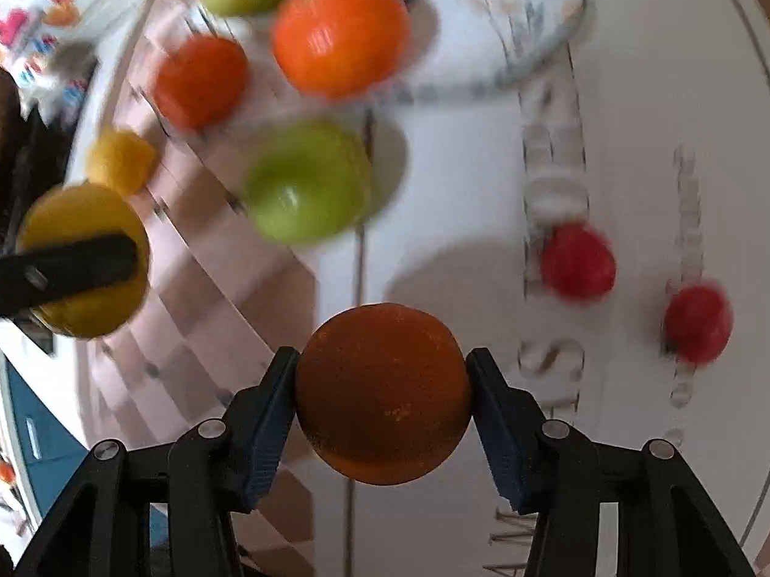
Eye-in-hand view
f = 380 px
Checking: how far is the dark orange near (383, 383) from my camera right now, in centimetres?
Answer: 9.2 centimetres.
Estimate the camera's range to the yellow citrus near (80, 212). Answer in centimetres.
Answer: That's 9.8 centimetres.
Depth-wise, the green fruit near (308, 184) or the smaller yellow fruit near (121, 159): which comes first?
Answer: The nearer one is the green fruit.
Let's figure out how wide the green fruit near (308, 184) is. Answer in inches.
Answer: Roughly 2.1 inches.
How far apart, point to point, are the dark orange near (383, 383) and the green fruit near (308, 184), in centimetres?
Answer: 7.8 centimetres or so.
